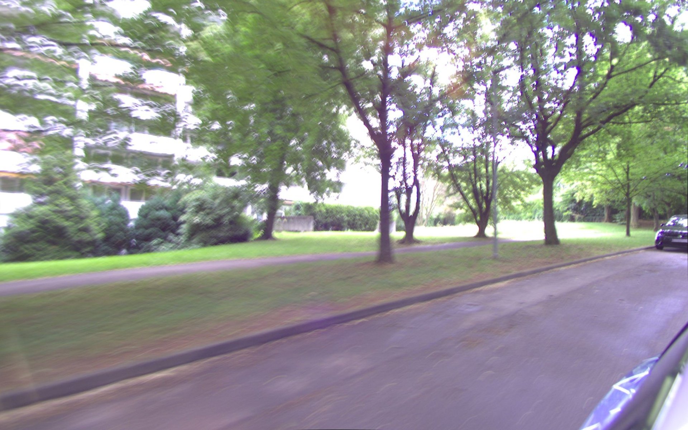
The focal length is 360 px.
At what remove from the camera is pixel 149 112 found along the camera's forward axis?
220 inches

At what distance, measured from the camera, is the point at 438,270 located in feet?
28.4

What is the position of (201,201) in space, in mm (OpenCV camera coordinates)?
(-7968, -504, 20634)

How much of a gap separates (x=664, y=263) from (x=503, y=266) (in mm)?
5299

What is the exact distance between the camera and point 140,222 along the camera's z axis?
20.1m

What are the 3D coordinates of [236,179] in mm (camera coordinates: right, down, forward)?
(-6091, -1796, 20987)

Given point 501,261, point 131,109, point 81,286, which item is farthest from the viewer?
point 501,261

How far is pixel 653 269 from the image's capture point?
9.22 metres

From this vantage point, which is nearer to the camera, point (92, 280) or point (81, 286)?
point (81, 286)

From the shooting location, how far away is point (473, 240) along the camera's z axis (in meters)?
21.5

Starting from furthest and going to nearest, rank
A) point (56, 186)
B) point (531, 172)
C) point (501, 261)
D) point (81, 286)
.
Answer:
point (531, 172), point (56, 186), point (501, 261), point (81, 286)

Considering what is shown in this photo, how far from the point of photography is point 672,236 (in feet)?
47.1

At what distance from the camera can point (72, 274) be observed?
32.5 feet

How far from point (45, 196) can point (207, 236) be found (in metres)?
7.41

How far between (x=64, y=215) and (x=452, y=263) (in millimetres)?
17152

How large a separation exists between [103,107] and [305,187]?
66.8ft

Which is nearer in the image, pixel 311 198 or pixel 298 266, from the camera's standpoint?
pixel 298 266

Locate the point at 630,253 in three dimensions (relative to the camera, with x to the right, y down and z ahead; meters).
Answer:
(10.58, 1.48, 12.90)

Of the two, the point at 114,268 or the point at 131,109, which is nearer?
the point at 131,109

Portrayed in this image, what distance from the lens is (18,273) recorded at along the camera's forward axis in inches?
381

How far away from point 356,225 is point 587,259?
22277 millimetres

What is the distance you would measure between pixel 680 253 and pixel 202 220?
21.4 metres

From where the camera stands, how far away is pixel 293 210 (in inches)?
1263
